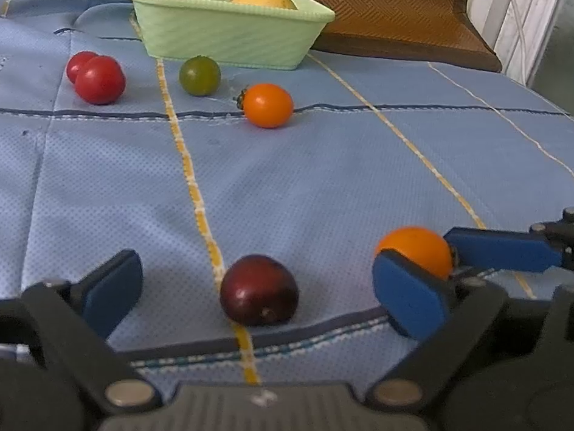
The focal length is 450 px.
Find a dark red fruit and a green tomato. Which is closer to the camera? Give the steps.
Dark red fruit: at (260, 292), depth ≈ 14.4 cm
Green tomato: at (199, 75), depth ≈ 28.8 cm
Compare the depths: 14.4 < 28.8
Closer to the camera: dark red fruit
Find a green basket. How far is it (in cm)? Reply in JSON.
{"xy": [179, 28], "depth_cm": 32.5}
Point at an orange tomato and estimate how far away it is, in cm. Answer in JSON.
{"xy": [416, 243], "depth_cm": 17.1}
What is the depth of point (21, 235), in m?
0.160
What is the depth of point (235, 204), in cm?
20.6
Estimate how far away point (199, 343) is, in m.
0.140
